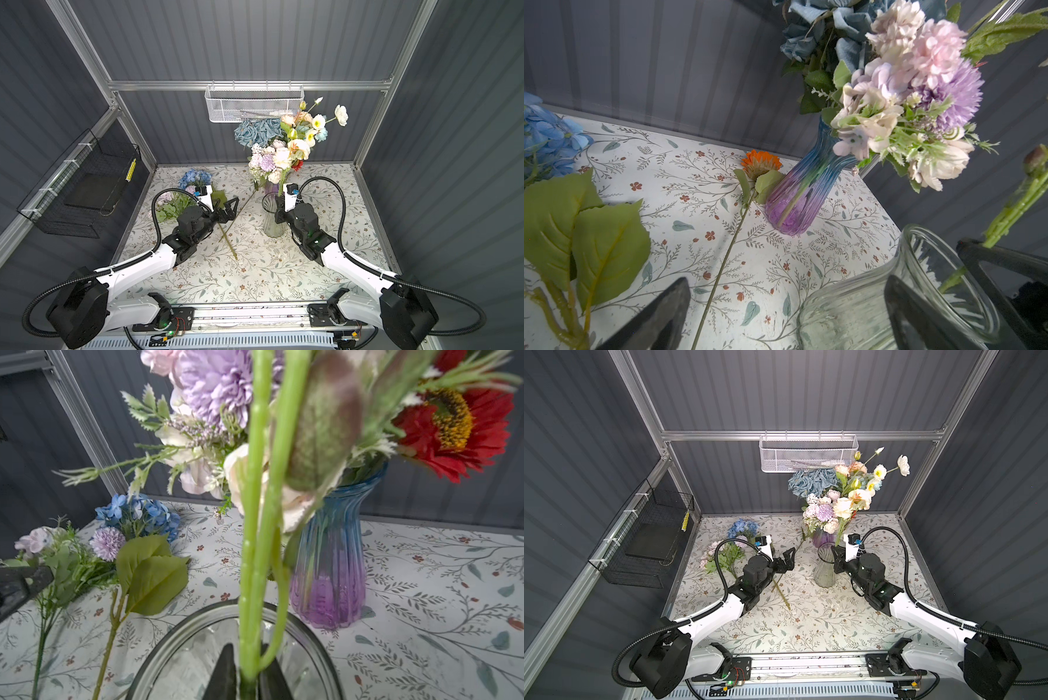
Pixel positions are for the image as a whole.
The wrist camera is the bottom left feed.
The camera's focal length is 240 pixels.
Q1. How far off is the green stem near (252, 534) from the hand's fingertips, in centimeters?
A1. approx. 5.0cm

